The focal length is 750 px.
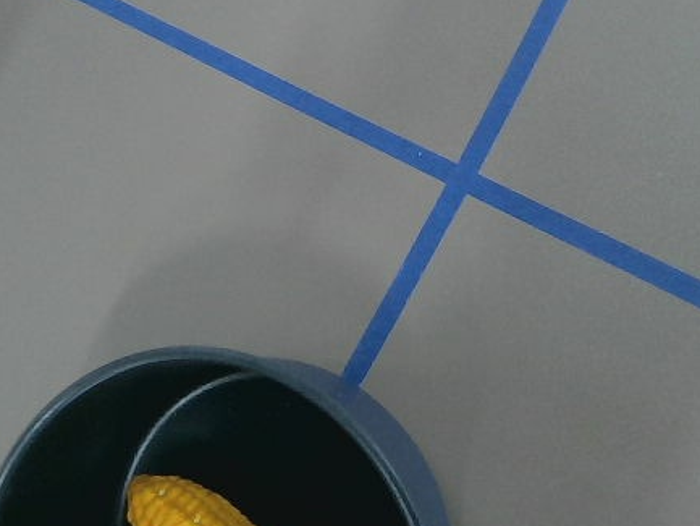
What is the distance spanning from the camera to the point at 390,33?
1.146 ft

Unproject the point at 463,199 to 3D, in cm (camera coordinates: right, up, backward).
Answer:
(5.0, 2.8, -33.4)

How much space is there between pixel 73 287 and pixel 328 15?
18.8cm

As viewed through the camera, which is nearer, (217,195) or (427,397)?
(427,397)

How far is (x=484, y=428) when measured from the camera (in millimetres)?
322

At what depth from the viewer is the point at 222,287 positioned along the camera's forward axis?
0.356 meters

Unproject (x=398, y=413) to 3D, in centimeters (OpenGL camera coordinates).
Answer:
(2.1, -6.5, -33.1)

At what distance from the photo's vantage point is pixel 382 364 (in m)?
0.335

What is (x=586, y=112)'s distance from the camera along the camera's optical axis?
32.5cm

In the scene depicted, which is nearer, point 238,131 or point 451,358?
point 451,358

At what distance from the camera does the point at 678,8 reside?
32.0cm

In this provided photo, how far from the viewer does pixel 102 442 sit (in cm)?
32.4

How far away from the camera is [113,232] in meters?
0.373

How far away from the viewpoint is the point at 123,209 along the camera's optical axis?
0.373 meters

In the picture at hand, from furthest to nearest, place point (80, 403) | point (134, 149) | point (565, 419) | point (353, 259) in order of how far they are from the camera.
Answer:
point (134, 149)
point (353, 259)
point (565, 419)
point (80, 403)

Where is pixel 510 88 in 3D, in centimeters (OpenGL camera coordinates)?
(7.1, 7.8, -33.4)

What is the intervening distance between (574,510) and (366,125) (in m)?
0.186

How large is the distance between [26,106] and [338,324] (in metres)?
0.212

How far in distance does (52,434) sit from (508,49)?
0.251 metres

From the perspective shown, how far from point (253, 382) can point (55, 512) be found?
97mm

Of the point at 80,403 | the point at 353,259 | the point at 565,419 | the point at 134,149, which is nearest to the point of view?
the point at 80,403

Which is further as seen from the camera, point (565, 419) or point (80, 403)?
point (565, 419)

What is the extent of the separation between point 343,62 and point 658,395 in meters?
0.200
